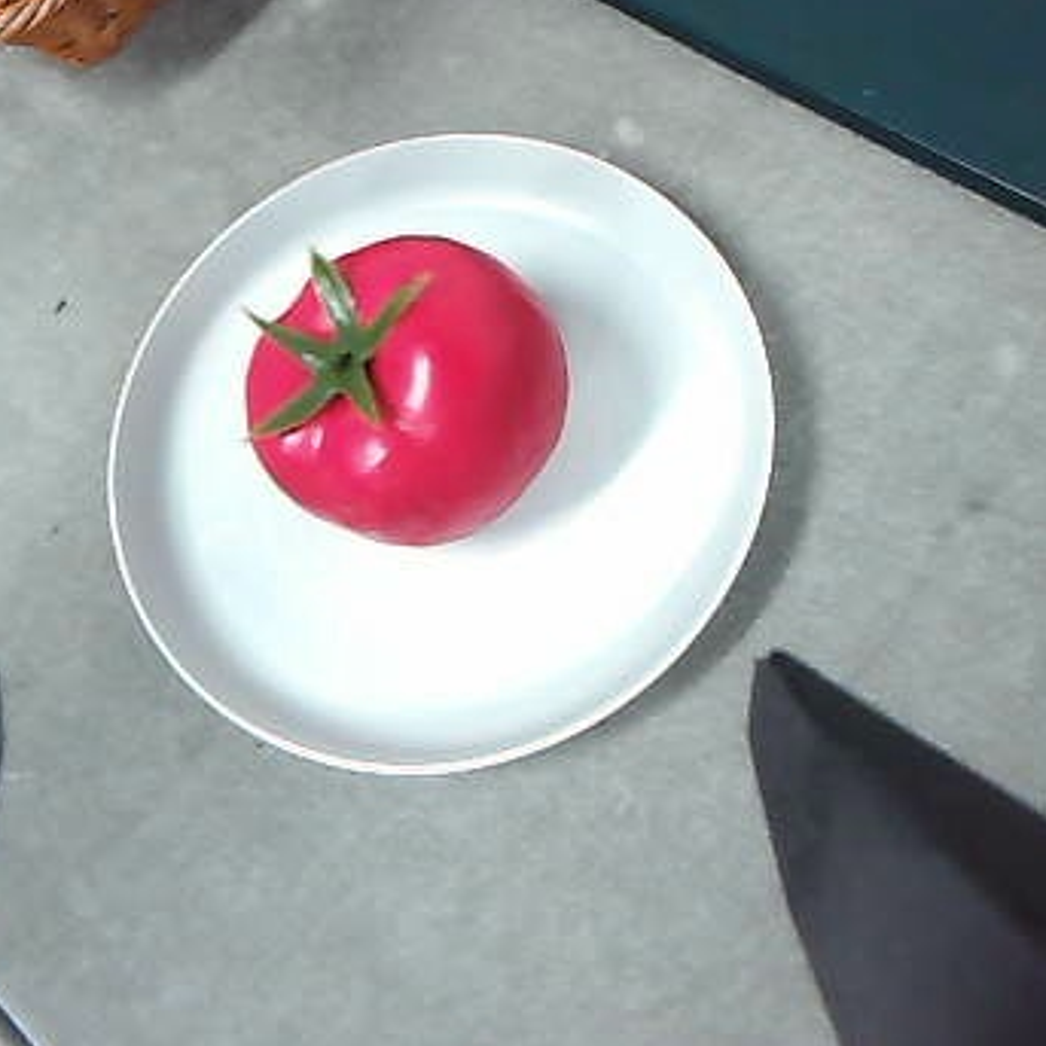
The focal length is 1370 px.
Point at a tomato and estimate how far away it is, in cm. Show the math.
Position in the image: (407, 388)
Edge pixels: (302, 502), (510, 271)
Apparent size = √((510 − 302)² + (502 − 271)²) = 311 px
Physical size ≈ 7.8 cm
Distance = focal length × physical size ÷ apparent size = 1370 × 7.8 ÷ 311 = 34.4 cm
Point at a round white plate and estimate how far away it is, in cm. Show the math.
Position in the image: (367, 657)
Edge pixels: (111, 452), (770, 452)
Apparent size = 770 − 111 = 659 px
Physical size ≈ 18.3 cm
Distance = focal length × physical size ÷ apparent size = 1370 × 18.3 ÷ 659 = 38.0 cm
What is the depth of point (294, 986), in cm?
34.2
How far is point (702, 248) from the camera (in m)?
0.374
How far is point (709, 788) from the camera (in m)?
0.334
